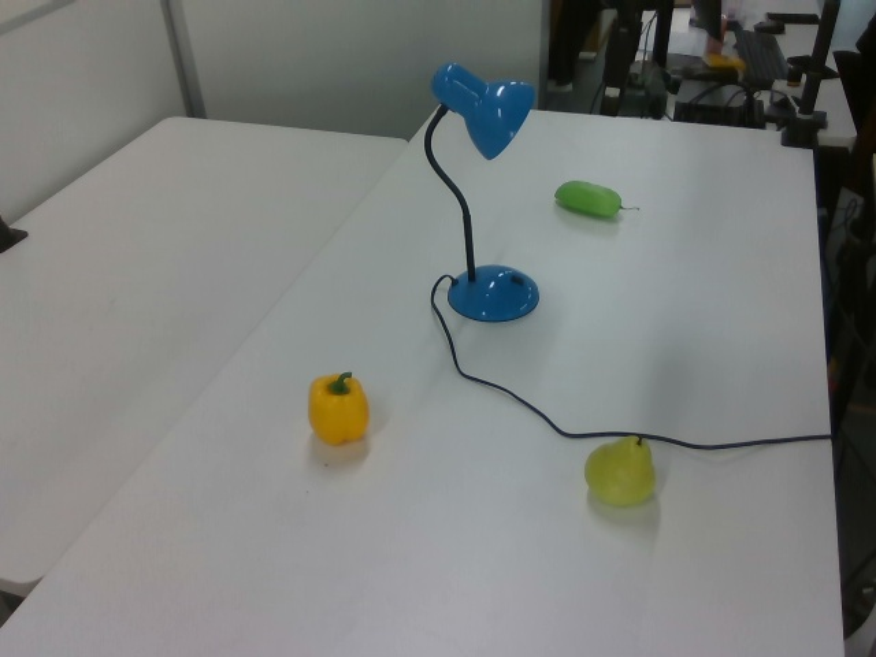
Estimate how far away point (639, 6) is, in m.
0.932
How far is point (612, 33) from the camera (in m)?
0.924
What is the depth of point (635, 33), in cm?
96.2
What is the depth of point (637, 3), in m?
0.930
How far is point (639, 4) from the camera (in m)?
0.931
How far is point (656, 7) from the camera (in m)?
0.940
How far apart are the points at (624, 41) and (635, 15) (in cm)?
3.8
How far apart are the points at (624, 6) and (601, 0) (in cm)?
3.3
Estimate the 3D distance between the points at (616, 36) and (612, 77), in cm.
4.5
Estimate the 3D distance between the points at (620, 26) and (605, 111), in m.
0.096
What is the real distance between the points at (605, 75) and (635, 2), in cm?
8.4
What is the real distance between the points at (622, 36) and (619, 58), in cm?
2.4
